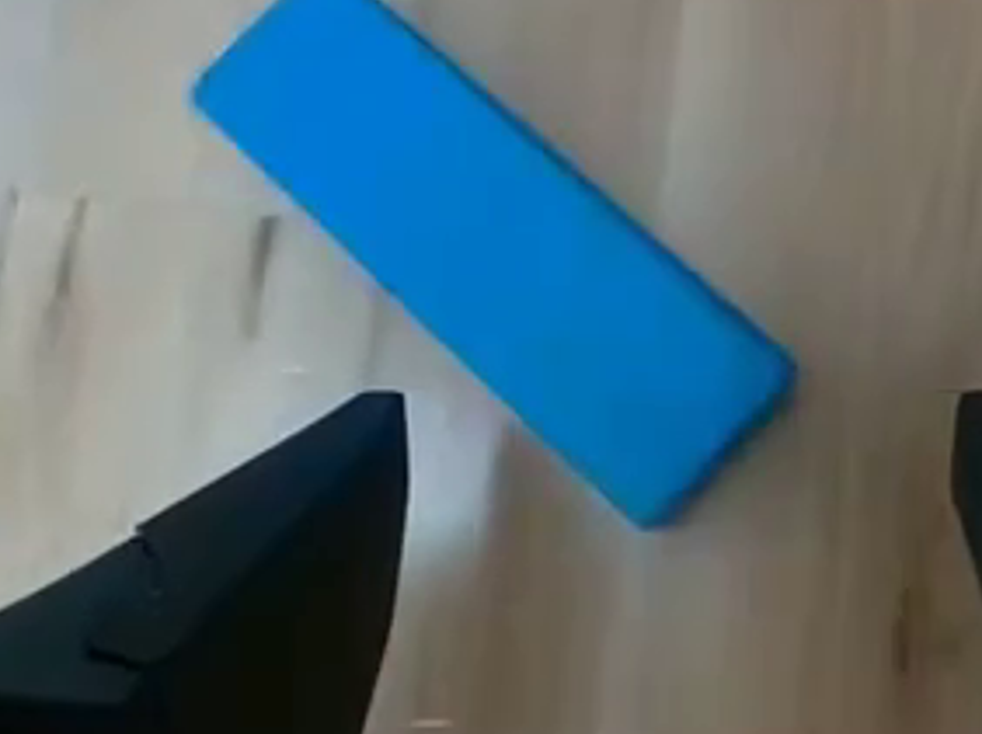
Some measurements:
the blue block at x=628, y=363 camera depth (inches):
5
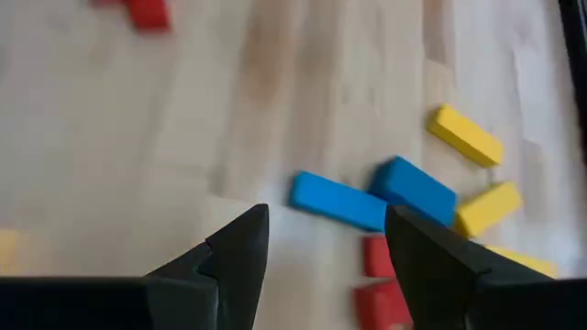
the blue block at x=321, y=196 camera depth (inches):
8
